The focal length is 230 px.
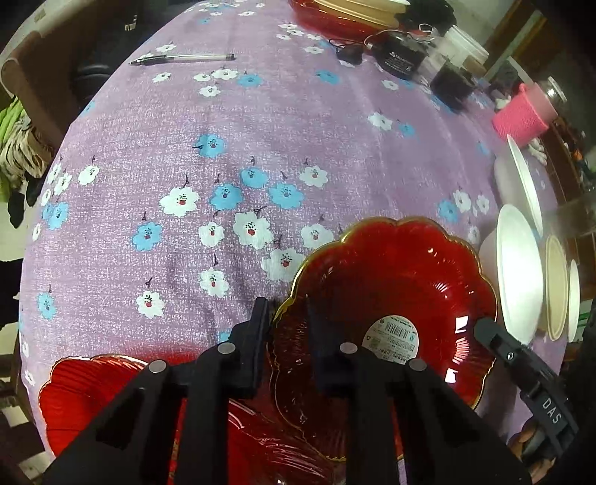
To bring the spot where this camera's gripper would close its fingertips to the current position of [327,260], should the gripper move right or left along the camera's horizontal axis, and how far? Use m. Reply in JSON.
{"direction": "right", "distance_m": 0.022}

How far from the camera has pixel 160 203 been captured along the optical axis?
0.137 meters

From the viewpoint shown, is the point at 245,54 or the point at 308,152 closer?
the point at 308,152

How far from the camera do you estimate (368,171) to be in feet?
0.536

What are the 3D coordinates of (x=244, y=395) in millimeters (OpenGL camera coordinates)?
(-14, -50, -64)

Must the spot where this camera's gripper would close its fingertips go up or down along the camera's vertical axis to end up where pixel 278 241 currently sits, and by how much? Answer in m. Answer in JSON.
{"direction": "up", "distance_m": 0.037}

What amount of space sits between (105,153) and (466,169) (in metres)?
0.354

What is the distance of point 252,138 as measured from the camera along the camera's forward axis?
15.9 centimetres

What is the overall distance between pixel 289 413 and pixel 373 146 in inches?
7.81

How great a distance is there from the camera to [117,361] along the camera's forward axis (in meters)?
0.101

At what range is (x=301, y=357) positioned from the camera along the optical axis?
109 millimetres

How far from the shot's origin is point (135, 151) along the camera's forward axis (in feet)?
0.466

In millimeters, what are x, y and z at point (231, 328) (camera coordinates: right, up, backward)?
(-33, -49, -125)

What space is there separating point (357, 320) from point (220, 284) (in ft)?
0.281

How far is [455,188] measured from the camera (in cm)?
17.4

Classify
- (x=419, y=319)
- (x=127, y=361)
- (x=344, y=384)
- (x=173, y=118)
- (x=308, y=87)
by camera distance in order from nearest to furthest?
1. (x=344, y=384)
2. (x=127, y=361)
3. (x=419, y=319)
4. (x=173, y=118)
5. (x=308, y=87)

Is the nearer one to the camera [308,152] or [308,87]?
[308,152]

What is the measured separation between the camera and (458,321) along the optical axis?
124 mm

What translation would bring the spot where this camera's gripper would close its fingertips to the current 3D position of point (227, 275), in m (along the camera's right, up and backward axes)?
(-0.035, 0.017, -0.001)

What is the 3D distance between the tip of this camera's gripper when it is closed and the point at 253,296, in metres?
0.020

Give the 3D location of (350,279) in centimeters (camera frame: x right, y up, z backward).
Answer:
(3.7, -2.1, -13.1)

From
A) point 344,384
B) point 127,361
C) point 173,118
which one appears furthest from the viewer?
point 173,118

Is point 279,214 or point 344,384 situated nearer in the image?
point 344,384

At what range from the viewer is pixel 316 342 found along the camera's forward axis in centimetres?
8.4

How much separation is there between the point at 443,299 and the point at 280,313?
0.116m

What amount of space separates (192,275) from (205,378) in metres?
0.079

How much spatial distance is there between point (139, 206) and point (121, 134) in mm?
81
